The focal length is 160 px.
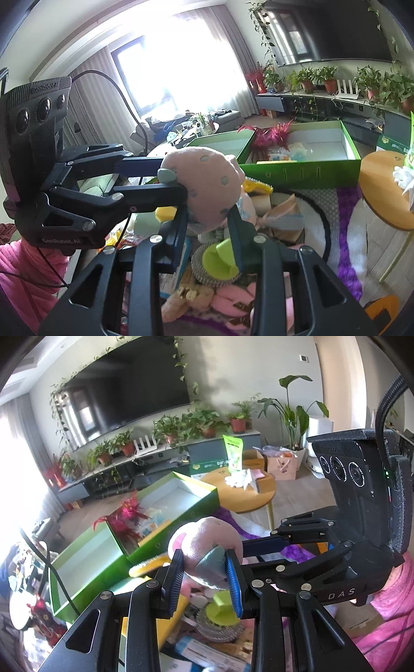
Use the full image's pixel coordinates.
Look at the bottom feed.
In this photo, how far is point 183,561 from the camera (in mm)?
115

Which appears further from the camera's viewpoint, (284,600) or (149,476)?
(149,476)

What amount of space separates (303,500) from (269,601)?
1.333 metres

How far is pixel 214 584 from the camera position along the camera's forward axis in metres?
0.117

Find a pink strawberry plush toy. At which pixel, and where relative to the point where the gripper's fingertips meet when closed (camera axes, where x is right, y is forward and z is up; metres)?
(207, 540), offset (0.001, -0.013, 0.014)

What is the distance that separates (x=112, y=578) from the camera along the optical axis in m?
0.287

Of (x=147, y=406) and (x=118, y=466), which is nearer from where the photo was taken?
(x=147, y=406)

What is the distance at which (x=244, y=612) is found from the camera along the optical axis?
0.067 metres

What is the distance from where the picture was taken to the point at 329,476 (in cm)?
12.0

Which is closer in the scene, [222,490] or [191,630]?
[191,630]

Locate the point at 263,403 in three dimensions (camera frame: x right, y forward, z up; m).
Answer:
(0.567, 1.221, 1.077)

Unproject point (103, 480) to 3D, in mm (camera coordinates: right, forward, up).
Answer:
(-1203, 1585, 375)

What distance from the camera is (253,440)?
1.315 m

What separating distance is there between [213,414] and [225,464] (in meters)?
0.442

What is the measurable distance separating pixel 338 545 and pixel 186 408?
163.8 centimetres

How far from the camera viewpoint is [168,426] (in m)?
1.278

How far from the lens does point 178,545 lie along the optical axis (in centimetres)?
13.1

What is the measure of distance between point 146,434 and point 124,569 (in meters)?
1.575
